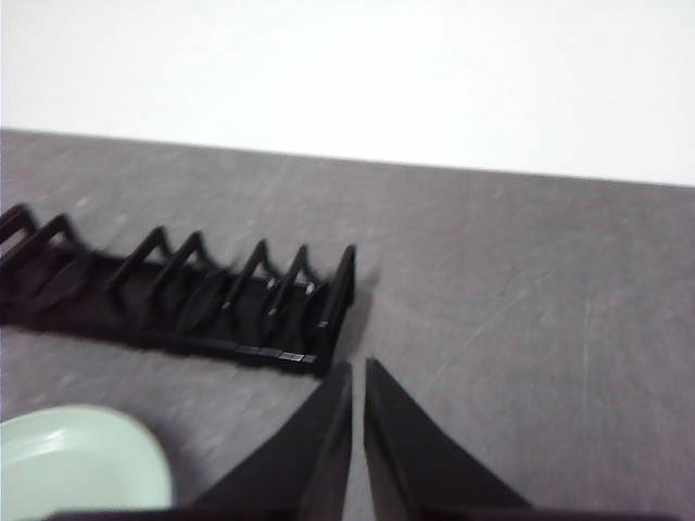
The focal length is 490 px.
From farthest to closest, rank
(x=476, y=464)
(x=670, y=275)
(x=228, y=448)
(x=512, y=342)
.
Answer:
1. (x=670, y=275)
2. (x=512, y=342)
3. (x=228, y=448)
4. (x=476, y=464)

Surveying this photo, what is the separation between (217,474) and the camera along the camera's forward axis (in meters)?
0.402

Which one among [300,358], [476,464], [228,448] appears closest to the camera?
[476,464]

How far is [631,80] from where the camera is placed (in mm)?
675

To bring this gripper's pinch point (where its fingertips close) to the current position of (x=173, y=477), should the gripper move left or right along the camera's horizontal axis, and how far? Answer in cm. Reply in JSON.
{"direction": "left", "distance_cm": 14.9}

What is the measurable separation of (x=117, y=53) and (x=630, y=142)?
2.628ft

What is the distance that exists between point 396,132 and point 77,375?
21.65 inches

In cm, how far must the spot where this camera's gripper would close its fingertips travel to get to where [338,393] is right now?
2.2

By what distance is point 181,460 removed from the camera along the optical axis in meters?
0.411

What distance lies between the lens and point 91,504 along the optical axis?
1.203 feet

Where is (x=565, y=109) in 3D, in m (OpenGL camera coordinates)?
(0.303, 0.218, -0.714)

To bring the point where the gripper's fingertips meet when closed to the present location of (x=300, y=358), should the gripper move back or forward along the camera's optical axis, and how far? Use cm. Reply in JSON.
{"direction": "forward", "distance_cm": 34.4}

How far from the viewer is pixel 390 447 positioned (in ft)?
0.272

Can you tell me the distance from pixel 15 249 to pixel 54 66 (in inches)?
17.51

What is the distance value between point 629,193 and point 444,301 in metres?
0.389

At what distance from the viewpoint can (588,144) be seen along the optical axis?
2.431ft

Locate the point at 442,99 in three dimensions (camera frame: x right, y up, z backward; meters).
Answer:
(0.130, 0.240, -0.736)

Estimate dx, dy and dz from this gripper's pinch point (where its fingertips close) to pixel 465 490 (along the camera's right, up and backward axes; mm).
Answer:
(14, -3, 54)

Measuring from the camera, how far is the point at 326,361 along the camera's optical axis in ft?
1.503

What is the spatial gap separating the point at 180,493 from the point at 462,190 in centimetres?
55.0

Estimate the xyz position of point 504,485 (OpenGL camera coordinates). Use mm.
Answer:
(22, -33, -72)

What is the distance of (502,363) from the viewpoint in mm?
492

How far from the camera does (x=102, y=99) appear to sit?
2.750ft

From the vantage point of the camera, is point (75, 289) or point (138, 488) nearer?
point (138, 488)

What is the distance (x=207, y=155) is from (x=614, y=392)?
676 millimetres

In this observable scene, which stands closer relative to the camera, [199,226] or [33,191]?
[199,226]
